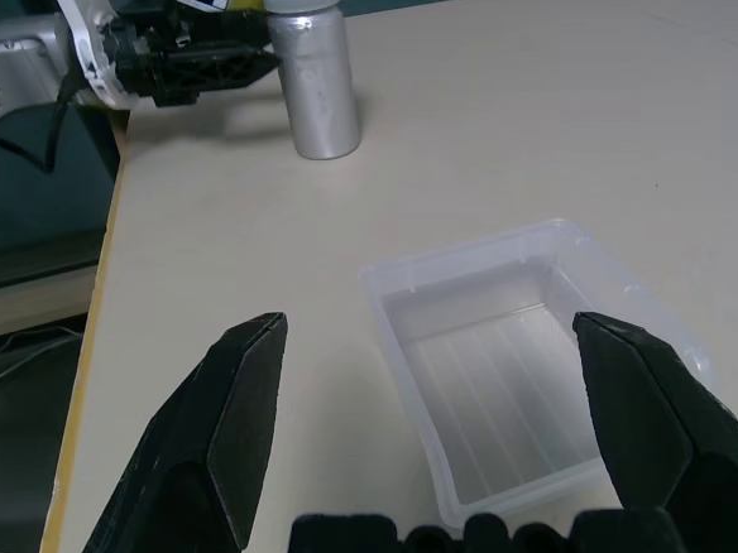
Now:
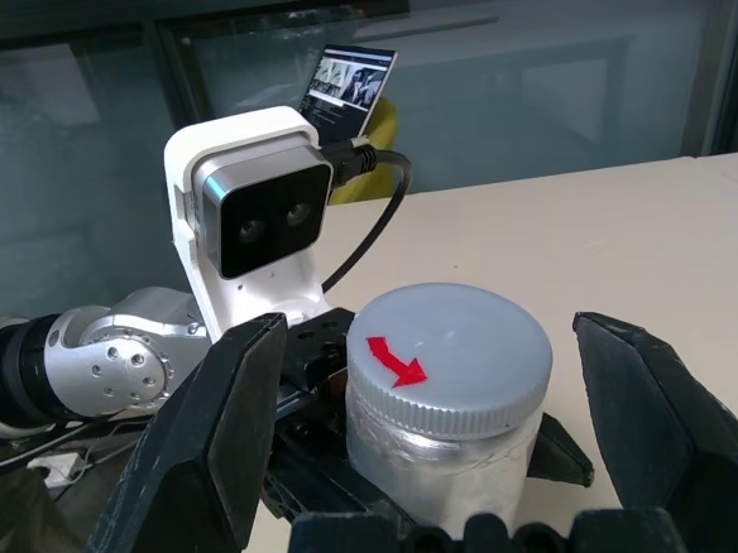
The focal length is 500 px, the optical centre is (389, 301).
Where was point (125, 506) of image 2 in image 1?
on the gripper
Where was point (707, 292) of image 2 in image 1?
[581, 71]
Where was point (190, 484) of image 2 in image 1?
on the gripper
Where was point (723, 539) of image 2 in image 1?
on the gripper
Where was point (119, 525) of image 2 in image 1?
on the gripper
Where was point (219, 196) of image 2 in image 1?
out of view
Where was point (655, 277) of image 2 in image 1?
[539, 66]
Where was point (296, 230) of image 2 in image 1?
moved
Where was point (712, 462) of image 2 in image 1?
on the gripper
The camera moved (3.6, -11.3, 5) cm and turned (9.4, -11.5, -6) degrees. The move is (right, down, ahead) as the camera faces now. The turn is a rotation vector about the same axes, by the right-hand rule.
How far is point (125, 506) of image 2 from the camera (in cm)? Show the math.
Same point in image 1: it moves with the camera, so can't triangulate
Depth ≈ 7.0 cm
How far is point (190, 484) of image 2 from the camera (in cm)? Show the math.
Same point in image 1: it moves with the camera, so can't triangulate
Depth ≈ 7.7 cm
